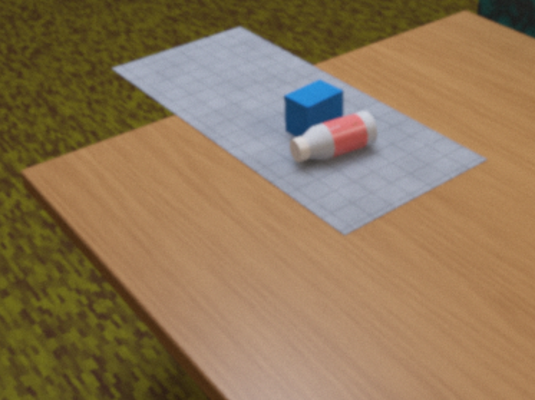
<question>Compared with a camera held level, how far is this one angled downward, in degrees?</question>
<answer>36 deg.</answer>
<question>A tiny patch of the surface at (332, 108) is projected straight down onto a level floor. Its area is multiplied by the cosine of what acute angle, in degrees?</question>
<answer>90 deg.</answer>
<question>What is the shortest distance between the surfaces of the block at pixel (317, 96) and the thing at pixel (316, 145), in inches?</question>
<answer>0.6 in.</answer>
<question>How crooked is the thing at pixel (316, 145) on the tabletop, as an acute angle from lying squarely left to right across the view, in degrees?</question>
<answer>28 deg.</answer>
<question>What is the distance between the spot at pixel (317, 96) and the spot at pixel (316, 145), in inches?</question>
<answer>3.4 in.</answer>
